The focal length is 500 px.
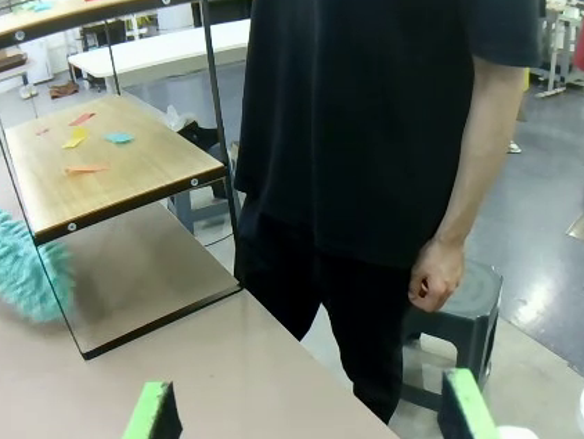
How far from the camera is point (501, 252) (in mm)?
2054

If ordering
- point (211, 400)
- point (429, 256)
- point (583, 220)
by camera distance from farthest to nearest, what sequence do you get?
point (583, 220) > point (429, 256) > point (211, 400)

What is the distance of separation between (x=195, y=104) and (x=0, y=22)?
3.060 m

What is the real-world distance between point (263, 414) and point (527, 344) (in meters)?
1.452

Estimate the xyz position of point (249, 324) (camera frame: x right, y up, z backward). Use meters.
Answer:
(-0.046, -0.115, -0.537)

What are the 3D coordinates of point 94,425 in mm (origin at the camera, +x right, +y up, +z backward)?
(-188, -194, -420)

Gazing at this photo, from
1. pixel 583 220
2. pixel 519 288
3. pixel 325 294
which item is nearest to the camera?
pixel 325 294

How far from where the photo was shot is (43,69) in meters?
5.523

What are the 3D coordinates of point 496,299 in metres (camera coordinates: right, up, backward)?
(0.532, -0.205, -1.213)

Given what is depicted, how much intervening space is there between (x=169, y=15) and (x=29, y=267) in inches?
210.14

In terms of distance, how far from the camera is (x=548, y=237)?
2131 millimetres

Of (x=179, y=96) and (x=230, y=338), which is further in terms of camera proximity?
(x=179, y=96)

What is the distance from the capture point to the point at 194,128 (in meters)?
2.239

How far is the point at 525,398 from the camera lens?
1.375m

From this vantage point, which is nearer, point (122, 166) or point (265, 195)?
point (122, 166)

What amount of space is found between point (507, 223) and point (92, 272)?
2.086 m

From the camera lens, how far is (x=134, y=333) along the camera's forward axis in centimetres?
52.6

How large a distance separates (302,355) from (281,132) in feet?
1.084

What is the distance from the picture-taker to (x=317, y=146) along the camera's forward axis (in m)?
0.640

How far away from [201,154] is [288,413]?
0.284 metres

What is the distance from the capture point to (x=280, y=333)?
0.522 m

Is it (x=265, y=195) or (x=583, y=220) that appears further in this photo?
(x=583, y=220)

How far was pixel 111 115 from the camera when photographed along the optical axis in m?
0.689
